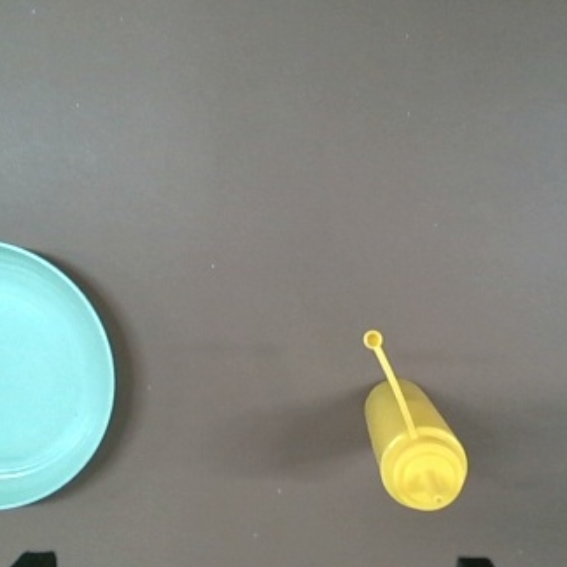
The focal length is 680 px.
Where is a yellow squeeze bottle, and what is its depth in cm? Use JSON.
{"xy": [420, 457], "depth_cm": 36.1}
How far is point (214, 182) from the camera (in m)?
0.489
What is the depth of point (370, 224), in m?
0.491
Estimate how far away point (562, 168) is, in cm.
48.5
